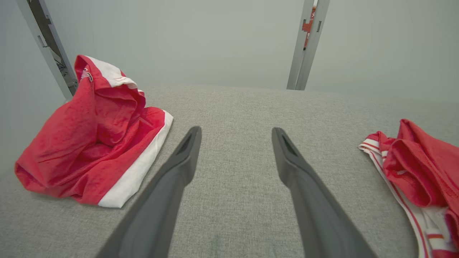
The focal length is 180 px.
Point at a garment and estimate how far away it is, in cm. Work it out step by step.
Position in the image: (85, 161)
Endpoints: (65, 197), (132, 80)
Span in the image = √((132 - 65)² + (197 - 80)²) = 135 px
Real span ≈ 15.0 cm
Depth = focal length × real span / span in the image = 180 × 15.0 / 135 = 20.0 cm
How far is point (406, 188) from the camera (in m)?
0.17
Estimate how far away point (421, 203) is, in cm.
16.3
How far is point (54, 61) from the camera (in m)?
0.56
